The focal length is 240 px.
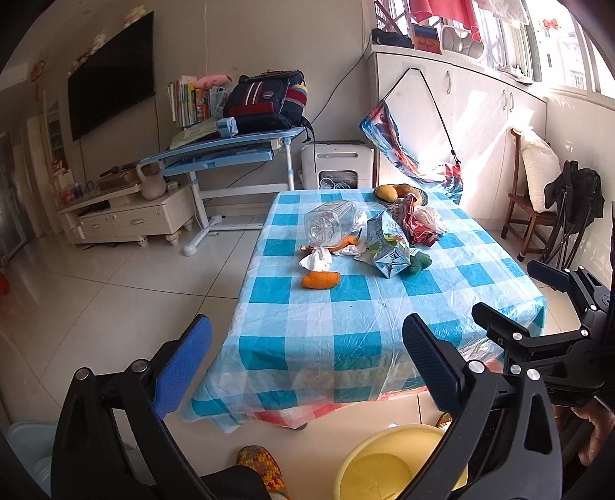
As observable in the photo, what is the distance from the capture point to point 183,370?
0.078 metres

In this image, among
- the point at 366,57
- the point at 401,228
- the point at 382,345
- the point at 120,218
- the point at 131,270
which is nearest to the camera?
the point at 382,345

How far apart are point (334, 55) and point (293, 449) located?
1634 mm

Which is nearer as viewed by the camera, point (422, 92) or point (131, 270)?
point (422, 92)

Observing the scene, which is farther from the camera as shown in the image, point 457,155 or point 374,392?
point 457,155

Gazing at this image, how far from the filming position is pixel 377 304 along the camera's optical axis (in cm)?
28.9

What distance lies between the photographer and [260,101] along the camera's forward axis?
2.538 feet

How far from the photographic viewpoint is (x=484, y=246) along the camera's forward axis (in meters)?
0.367

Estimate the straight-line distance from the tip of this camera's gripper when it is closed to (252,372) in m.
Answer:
0.188

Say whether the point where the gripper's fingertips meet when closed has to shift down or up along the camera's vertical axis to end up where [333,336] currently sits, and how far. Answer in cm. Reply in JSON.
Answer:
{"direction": "down", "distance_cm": 6.2}

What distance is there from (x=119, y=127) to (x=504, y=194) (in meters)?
2.703

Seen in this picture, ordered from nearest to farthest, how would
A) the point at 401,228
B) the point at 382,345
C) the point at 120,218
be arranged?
1. the point at 382,345
2. the point at 401,228
3. the point at 120,218

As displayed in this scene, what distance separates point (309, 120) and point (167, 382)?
1359 mm

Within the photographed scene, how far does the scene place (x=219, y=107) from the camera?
3.492 ft

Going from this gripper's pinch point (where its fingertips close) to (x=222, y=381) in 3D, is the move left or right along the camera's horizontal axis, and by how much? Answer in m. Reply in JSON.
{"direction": "left", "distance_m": 0.107}

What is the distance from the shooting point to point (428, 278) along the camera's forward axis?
321 millimetres

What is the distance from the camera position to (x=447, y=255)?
1.187 ft

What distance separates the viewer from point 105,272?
1101 mm

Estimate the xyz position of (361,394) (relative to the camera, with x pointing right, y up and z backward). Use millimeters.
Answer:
(81, -211, -291)

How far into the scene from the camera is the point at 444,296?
0.927 feet

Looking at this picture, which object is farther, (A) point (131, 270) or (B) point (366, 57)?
(A) point (131, 270)

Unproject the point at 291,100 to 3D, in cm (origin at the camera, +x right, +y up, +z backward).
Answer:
(-5.8, 59.3, -80.8)

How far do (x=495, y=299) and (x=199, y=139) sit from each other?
1170 millimetres

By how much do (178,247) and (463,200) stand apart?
168.4 cm

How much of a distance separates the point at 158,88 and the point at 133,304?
1.353 m

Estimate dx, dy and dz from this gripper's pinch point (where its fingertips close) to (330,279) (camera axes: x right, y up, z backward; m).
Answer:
(0.034, -0.005, -0.185)

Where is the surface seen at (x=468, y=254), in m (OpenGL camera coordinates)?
(0.293, -0.008, -0.354)
